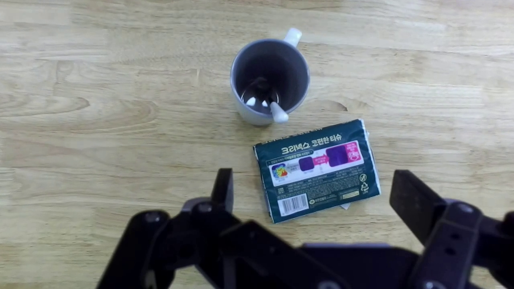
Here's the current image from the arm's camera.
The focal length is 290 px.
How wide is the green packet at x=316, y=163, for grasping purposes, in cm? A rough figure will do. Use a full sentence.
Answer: The green packet at x=316, y=163 is approximately 11 cm in width.
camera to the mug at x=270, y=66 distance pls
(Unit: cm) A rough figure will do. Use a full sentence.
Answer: The z-distance from the camera to the mug at x=270, y=66 is 37 cm.
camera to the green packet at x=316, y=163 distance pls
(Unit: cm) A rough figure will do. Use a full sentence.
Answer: The distance from the camera to the green packet at x=316, y=163 is 40 cm.
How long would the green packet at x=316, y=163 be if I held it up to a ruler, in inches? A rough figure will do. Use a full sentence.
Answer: In real life, the green packet at x=316, y=163 is about 6 in long.
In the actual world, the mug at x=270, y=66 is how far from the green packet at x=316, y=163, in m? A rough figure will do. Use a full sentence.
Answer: The mug at x=270, y=66 and the green packet at x=316, y=163 sit about 0.14 m from each other.
